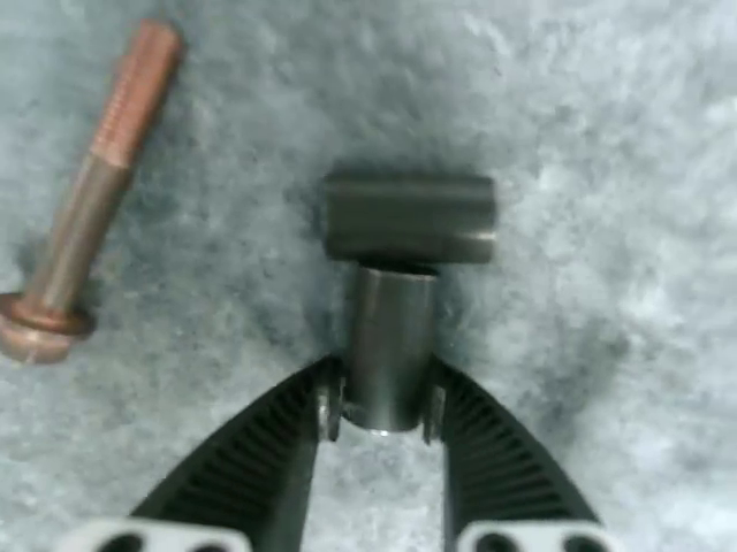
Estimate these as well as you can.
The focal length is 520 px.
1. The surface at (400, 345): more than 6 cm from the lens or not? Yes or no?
yes
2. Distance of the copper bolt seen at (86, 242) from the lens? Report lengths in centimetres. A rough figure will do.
10 cm
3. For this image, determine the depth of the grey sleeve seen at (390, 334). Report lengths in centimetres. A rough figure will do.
10 cm
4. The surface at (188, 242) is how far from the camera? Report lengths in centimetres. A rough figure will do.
11 cm
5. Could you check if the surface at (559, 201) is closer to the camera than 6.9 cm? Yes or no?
no
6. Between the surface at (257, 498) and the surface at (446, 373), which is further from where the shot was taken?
the surface at (446, 373)
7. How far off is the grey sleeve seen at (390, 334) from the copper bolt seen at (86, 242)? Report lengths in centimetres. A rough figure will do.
6 cm
